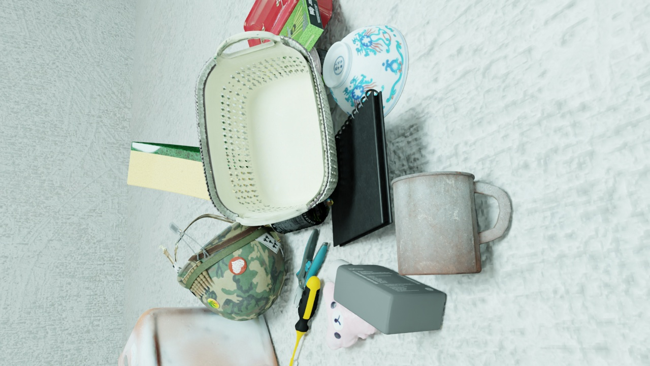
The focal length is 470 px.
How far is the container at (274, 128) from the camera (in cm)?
66.2
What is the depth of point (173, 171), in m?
0.821
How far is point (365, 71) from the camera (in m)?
0.640
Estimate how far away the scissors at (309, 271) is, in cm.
79.7
